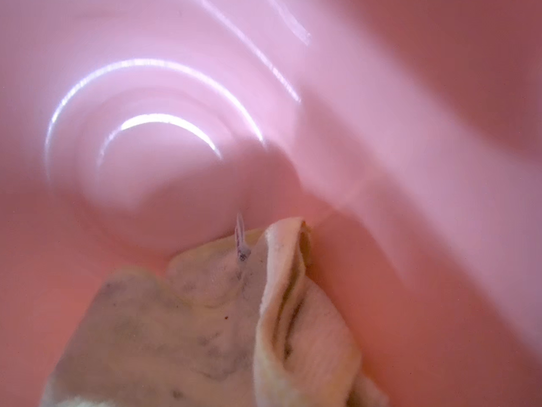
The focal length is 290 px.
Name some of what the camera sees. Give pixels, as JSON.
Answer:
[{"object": "stained cream-beige cloth", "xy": [162, 351]}]

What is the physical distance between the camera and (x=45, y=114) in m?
0.11

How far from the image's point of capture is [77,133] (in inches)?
4.43

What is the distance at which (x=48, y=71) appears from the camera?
9.9 centimetres

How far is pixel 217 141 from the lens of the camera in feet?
0.36

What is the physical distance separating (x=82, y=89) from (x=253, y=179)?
6.4 cm

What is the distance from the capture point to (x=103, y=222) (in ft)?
0.40

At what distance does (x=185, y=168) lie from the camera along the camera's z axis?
115 mm

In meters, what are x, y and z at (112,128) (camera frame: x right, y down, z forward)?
(-0.058, -0.026, 0.113)

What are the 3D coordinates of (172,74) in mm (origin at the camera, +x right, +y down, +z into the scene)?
(-33, -41, 103)

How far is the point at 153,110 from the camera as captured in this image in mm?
110

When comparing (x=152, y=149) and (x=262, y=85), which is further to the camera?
(x=152, y=149)

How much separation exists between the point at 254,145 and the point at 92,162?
6.3 cm

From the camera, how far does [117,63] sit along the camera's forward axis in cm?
10.0

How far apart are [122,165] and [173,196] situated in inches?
0.86

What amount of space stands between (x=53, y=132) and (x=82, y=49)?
3.2 centimetres
